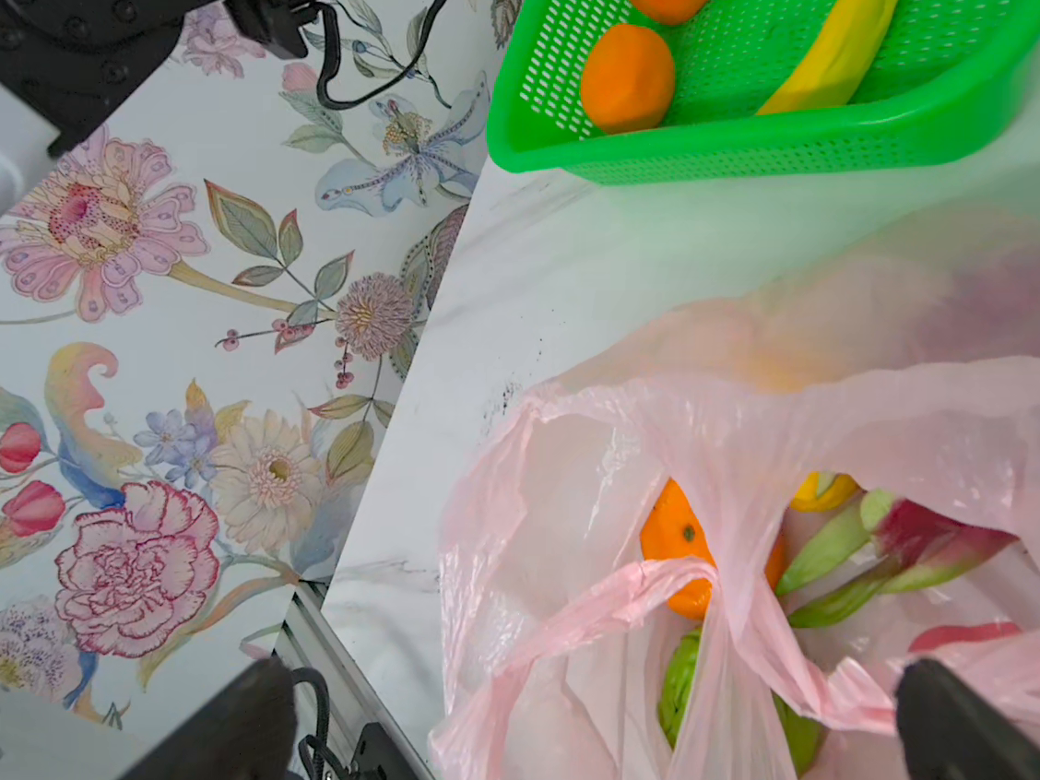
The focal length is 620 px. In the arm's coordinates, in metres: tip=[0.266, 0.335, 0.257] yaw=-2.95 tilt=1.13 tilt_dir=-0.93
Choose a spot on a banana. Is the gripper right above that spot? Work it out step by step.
Banana: at (846, 28)
Going straight down, the gripper lands at: (862, 689)
Error right in the picture ≈ 0.029 m, after correcting for the viewing angle (in raw pixels, the point is left of the landing spot)
Error up in the picture ≈ 0.310 m
Picture right, in the arm's axes = (cos(yaw), sin(yaw)) = (cos(-2.95), sin(-2.95)) = (-0.982, -0.190)
Picture up, in the arm's axes = (-sin(yaw), cos(yaw)) = (0.190, -0.982)
Move = error right × picture right + error up × picture up = 0.029 × (-0.982, -0.190) + 0.310 × (0.190, -0.982) = (0.030, -0.310) m
Target = tip + move = (0.266, 0.335) + (0.030, -0.310) = (0.296, 0.025) m
Length of the move = √(0.030² + (-0.310)²) = 0.311 m
Lined up (within 0.02 m)? 0.311 ≥ 0.02, so no
